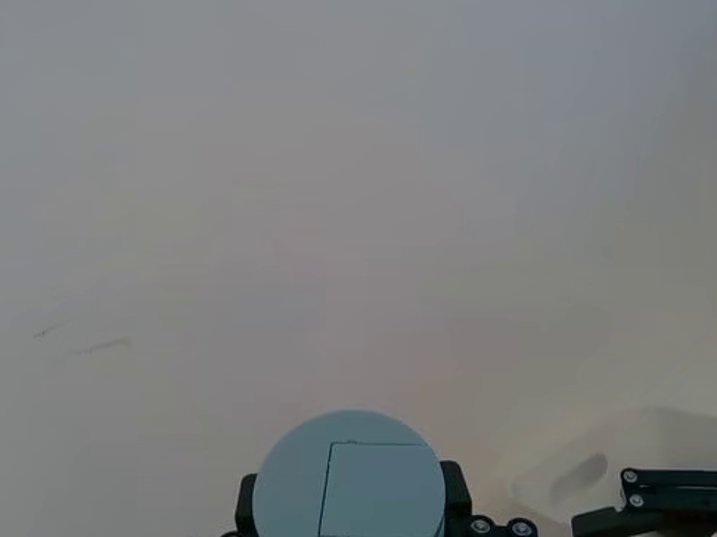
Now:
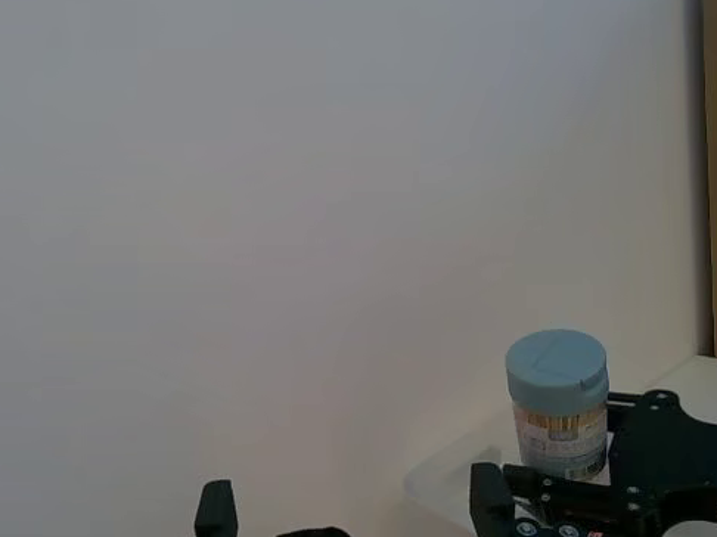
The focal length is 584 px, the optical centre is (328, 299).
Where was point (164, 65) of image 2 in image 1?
[282, 103]
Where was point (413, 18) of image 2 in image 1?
[507, 38]
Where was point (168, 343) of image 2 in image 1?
[291, 356]
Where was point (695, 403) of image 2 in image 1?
out of view
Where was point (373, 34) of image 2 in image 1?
[469, 57]
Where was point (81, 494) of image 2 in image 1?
[219, 495]
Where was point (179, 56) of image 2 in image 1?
[295, 94]
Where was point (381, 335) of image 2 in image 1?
[484, 344]
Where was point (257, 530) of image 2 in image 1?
hidden
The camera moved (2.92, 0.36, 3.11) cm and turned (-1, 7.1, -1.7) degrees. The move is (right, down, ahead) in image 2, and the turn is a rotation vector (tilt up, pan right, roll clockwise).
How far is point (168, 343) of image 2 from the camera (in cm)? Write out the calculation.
In image 1: (291, 356)
Lens distortion: small
With the camera's turn undone = (291, 356) rotated by (1, -7.1, 1.7) degrees = (216, 344)
Parallax in x = 216 - 168 = 48 px
Pixels from centre = 216 - 328 = -112 px
Depth = (focal length × move right - pixels from centre × move ahead) / parallax = (584 × 2.92 - (-112) × 3.11) / 48 = (1705.28 - (-348.32)) / 48 = 2053.6 / 48 = 42.8 cm
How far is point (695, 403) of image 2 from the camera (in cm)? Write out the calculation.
In image 1: out of view, so can't triangulate
Depth ≈ 73.3 cm
